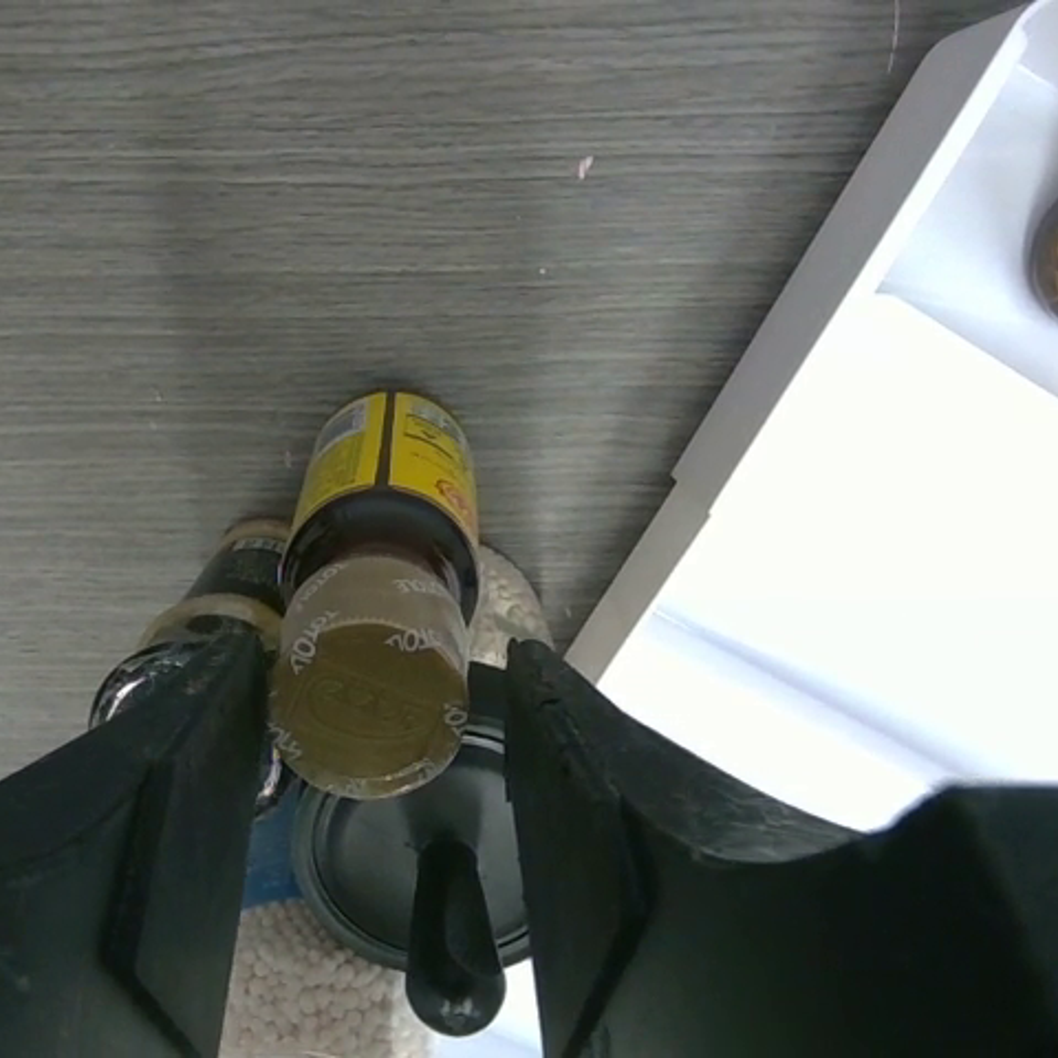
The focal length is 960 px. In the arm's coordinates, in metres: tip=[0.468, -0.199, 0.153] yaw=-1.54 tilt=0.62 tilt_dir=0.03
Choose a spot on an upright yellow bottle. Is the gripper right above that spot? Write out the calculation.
Upright yellow bottle: pixel (389, 452)
Spot straight below the gripper: (380, 648)
Offset right in the image ≈ 0.001 m
Offset up in the image ≈ 0.022 m
Image right, in the arm's axes = (cos(yaw), sin(yaw)) = (cos(-1.54), sin(-1.54)) = (0.031, -1.000)
Image up, in the arm's axes = (-sin(yaw), cos(yaw)) = (1.000, 0.031)
Move = offset right × image right + offset up × image up = 0.001 × (0.031, -1.000) + 0.022 × (1.000, 0.031) = (0.022, 0.000) m
Goal = tip + move = (0.468, -0.199) + (0.022, 0.000) = (0.490, -0.199) m
Distance to move = √(0.022² + 0.000²) = 0.022 m
Lined up (within 0.02 m)? 0.022 ≥ 0.02, so no
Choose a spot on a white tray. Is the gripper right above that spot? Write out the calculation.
White tray: pixel (785, 397)
Spot straight below the gripper: (380, 648)
Offset right in the image ≈ 0.096 m
Offset up in the image ≈ 0.031 m
Image right, in the arm's axes = (cos(yaw), sin(yaw)) = (cos(-1.54), sin(-1.54)) = (0.031, -1.000)
Image up, in the arm's axes = (-sin(yaw), cos(yaw)) = (1.000, 0.031)
Move = offset right × image right + offset up × image up = 0.096 × (0.031, -1.000) + 0.031 × (1.000, 0.031) = (0.034, -0.095) m
Goal = tip + move = (0.468, -0.199) + (0.034, -0.095) = (0.502, -0.294) m
Distance to move = √(0.034² + (-0.095)²) = 0.101 m
Lined up (within 0.02 m)? 0.101 ≥ 0.02, so no
